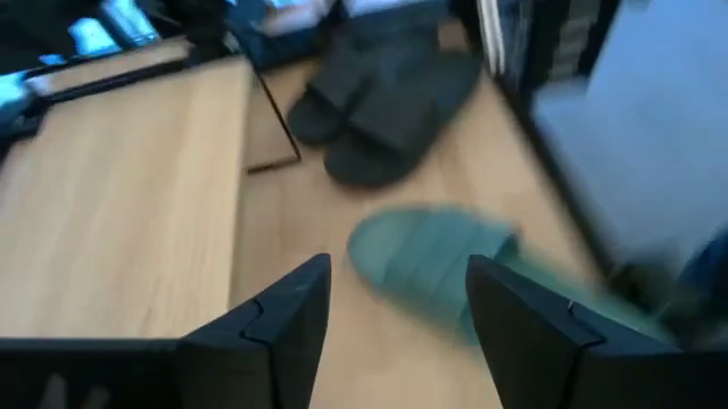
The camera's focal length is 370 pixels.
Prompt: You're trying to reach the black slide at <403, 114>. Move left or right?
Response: right

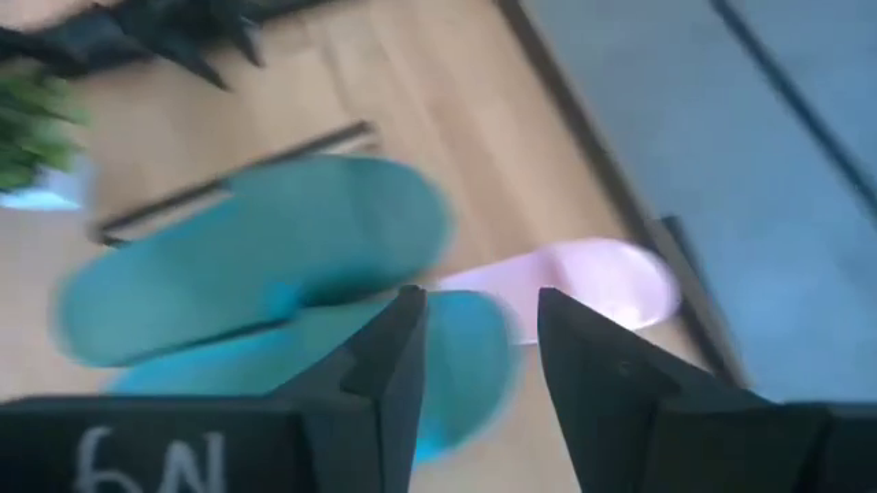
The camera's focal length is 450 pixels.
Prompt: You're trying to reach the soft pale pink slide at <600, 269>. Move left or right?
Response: right

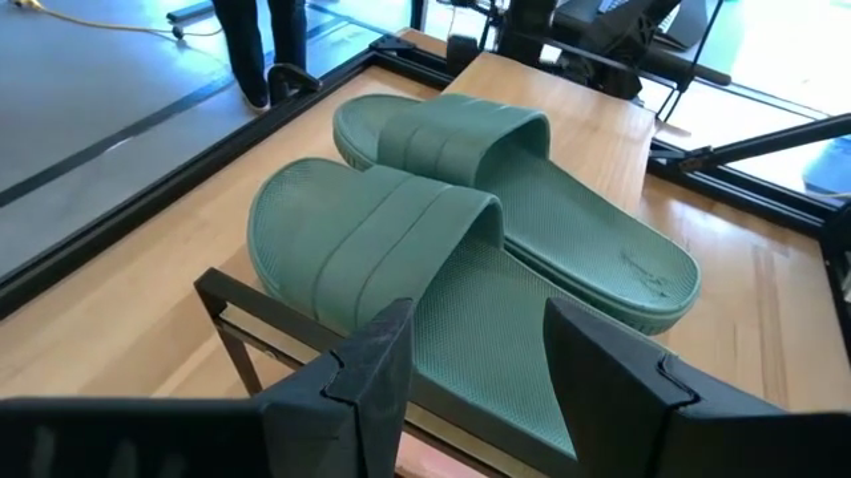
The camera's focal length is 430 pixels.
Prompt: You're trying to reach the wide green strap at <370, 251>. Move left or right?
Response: left

